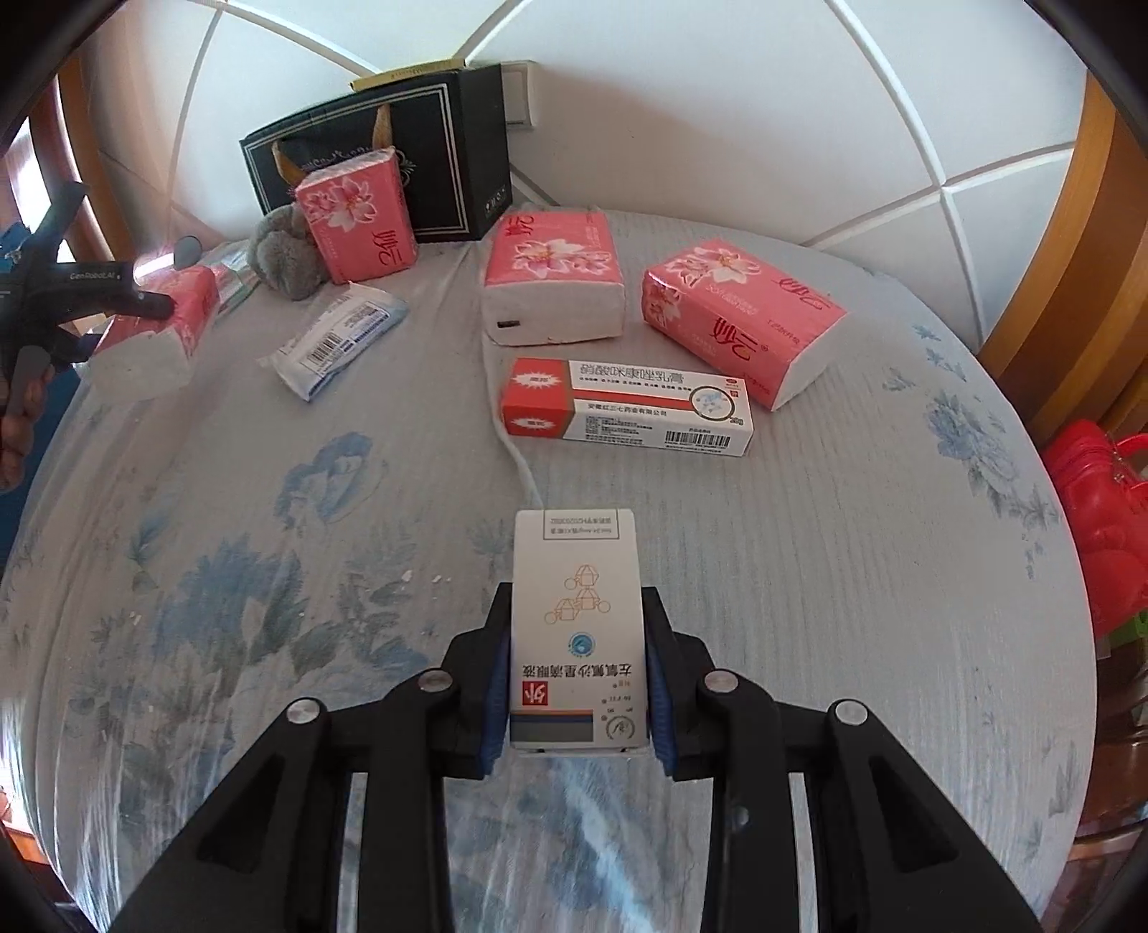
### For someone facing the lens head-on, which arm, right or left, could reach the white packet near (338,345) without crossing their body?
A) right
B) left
A)

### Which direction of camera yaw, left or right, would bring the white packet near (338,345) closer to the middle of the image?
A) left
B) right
A)

